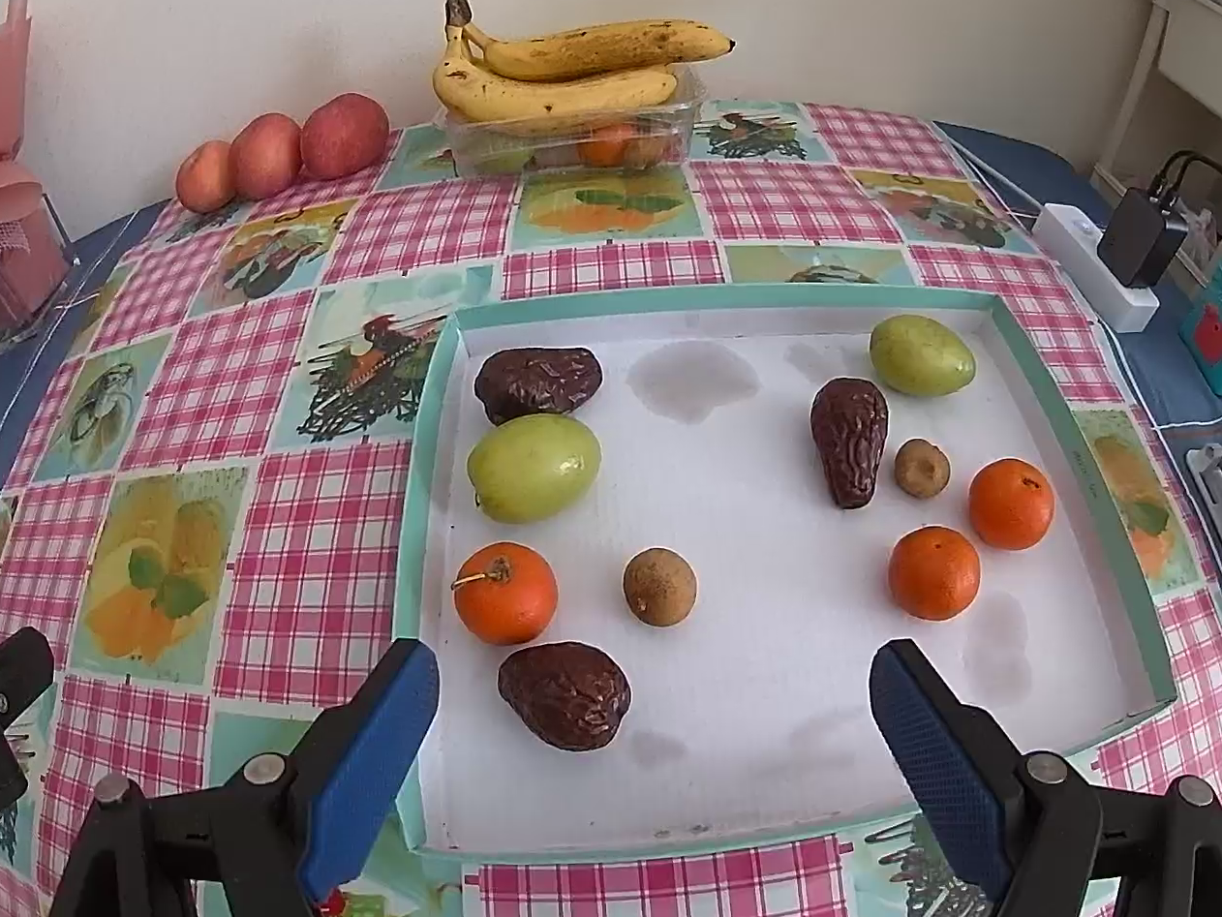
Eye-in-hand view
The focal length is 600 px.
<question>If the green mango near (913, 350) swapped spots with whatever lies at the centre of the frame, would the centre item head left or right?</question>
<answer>right</answer>
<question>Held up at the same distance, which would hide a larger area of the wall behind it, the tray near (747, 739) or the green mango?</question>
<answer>the tray</answer>
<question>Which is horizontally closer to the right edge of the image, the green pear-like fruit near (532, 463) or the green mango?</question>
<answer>the green mango</answer>
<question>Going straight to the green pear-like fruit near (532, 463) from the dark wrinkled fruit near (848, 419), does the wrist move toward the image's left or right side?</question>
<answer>left</answer>
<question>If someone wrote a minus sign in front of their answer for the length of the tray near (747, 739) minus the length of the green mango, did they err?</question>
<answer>yes</answer>
